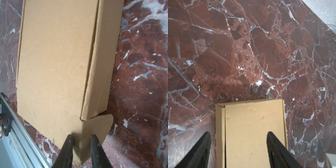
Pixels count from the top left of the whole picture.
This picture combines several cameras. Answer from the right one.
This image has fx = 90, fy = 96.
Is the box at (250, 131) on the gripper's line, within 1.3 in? no
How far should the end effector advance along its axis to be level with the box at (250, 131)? 5.8 cm.
